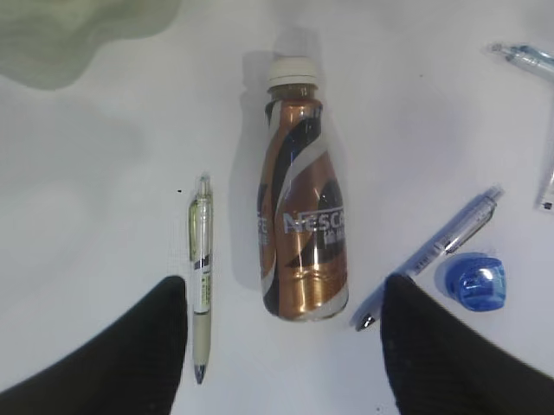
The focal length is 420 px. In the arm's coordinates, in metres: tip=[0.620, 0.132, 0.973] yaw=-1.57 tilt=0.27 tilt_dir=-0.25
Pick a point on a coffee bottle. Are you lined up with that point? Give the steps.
Coffee bottle: pixel (301, 233)
Spot straight below the gripper: (266, 220)
Offset right in the image ≈ 0.021 m
Offset up in the image ≈ -0.006 m
Image right, in the arm's axes = (cos(yaw), sin(yaw)) = (cos(-1.57), sin(-1.57)) = (0.001, -1.000)
Image up, in the arm's axes = (-sin(yaw), cos(yaw)) = (1.000, 0.001)
Move = offset right × image right + offset up × image up = 0.021 × (0.001, -1.000) + (-0.006) × (1.000, 0.001) = (-0.006, -0.021) m
New position = tip + move = (0.620, 0.132) + (-0.006, -0.021) = (0.614, 0.111) m
Distance to move = √((-0.006)² + (-0.021)²) = 0.022 m
Lined up (within 0.02 m)? 0.022 ≥ 0.02, so no
